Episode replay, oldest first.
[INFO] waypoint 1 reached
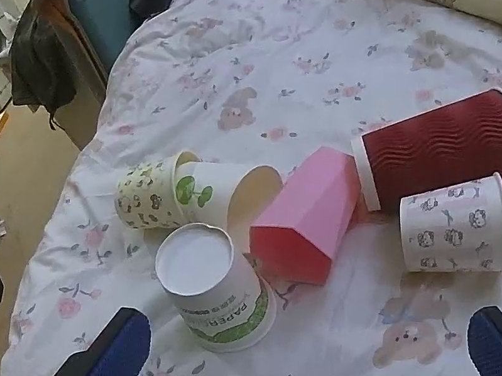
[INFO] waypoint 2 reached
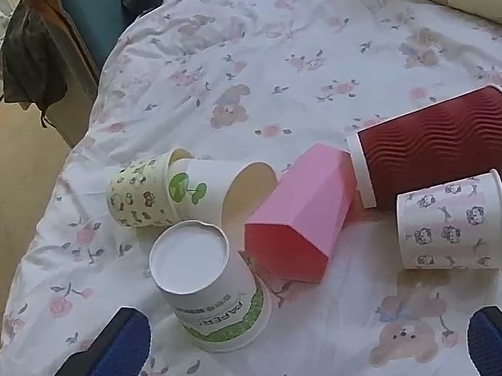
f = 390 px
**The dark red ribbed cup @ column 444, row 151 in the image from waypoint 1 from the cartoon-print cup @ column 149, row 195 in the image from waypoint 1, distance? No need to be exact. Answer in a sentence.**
Measured in 3D, the distance from the dark red ribbed cup @ column 444, row 151 in the image from waypoint 1 to the cartoon-print cup @ column 149, row 195 in the image from waypoint 1 is 0.23 m.

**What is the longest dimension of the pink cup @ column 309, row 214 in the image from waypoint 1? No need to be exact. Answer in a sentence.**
The physical length of the pink cup @ column 309, row 214 in the image from waypoint 1 comes to roughly 0.11 m.

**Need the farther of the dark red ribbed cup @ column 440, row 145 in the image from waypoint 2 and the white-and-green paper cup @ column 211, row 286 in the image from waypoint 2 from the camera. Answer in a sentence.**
Checking the dark red ribbed cup @ column 440, row 145 in the image from waypoint 2 against the white-and-green paper cup @ column 211, row 286 in the image from waypoint 2, the farther from the camera turns out to be the dark red ribbed cup.

